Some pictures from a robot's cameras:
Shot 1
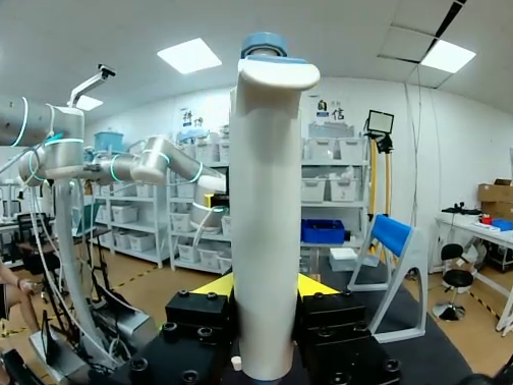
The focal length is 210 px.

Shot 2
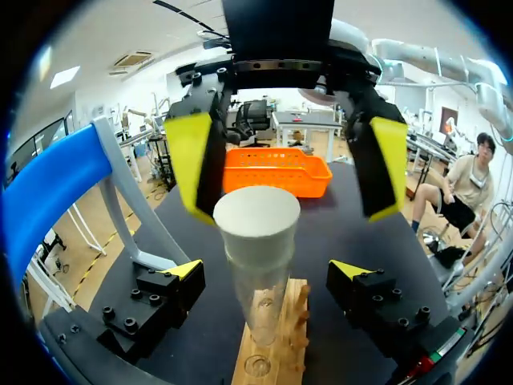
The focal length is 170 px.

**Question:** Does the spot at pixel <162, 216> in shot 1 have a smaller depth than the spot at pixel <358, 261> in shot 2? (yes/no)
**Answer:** No

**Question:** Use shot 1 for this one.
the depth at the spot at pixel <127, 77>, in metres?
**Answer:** 2.36 metres

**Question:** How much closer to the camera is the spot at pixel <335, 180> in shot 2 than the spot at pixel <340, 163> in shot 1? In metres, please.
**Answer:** 1.52 metres

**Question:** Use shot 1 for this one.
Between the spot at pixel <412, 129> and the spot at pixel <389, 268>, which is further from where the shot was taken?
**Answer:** The spot at pixel <412, 129>

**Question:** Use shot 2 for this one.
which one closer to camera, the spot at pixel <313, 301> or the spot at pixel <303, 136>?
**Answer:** The spot at pixel <313, 301>

